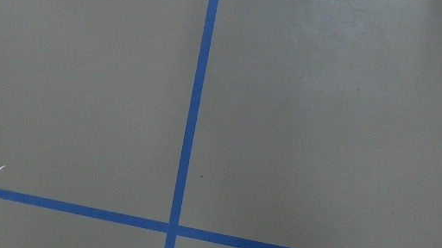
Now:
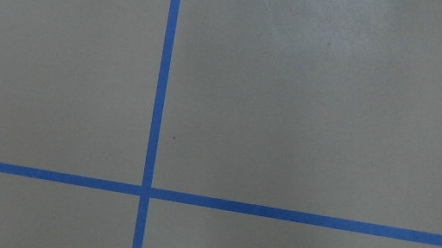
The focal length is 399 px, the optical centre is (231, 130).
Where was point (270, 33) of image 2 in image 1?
[300, 76]
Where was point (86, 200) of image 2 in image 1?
[113, 235]
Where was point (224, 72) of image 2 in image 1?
[253, 114]
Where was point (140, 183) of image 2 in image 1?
[167, 221]
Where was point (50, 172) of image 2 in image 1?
[78, 206]
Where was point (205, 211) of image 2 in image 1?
out of view
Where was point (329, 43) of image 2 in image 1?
[358, 89]
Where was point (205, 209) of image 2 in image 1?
out of view
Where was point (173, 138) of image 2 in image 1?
[200, 176]
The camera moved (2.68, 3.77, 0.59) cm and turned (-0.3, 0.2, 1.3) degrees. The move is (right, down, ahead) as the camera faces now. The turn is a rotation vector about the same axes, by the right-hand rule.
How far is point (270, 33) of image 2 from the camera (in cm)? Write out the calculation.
In image 1: (300, 76)
Lens distortion: small
Corrected for the turn = (300, 76) rotated by (0.3, -0.2, -1.3) degrees = (297, 72)
Parallax in y = 72 - 33 = 39 px
Pixels from centre = 72 - 130 = -58 px
Depth = (focal length * move down - pixels from centre * move ahead) / parallax = (399 * 3.77 - (-58) * 0.59) / 39 = (1504.23 - (-34.22)) / 39 = 1538.45 / 39 = 39.4 cm
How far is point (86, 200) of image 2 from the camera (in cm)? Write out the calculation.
In image 1: (113, 235)
Lens distortion: small
Corrected for the turn = (113, 235) rotated by (0.3, -0.2, -1.3) degrees = (114, 236)
Parallax in y = 236 - 200 = 36 px
Pixels from centre = 236 - 130 = 106 px
Depth = (focal length * move down - pixels from centre * move ahead) / parallax = (399 * 3.77 - 106 * 0.59) / 36 = (1504.23 - 62.54) / 36 = 1441.69 / 36 = 40.0 cm
